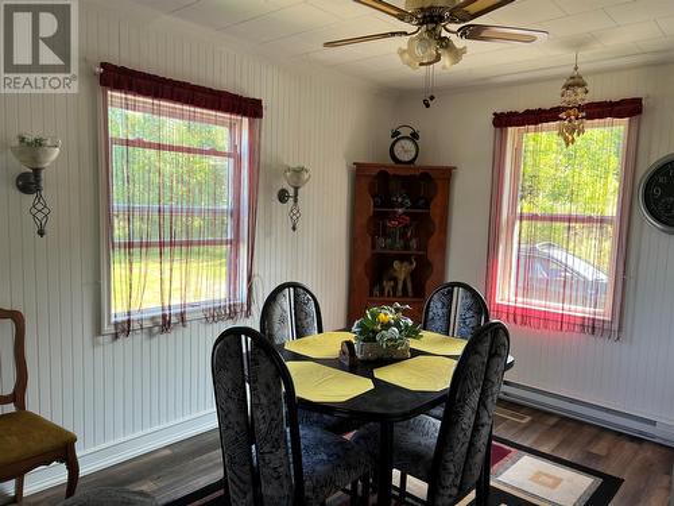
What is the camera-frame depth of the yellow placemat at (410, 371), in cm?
216.2
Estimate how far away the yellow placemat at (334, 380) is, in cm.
199.4
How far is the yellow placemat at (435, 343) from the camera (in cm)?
264.0
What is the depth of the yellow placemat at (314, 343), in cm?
254.9
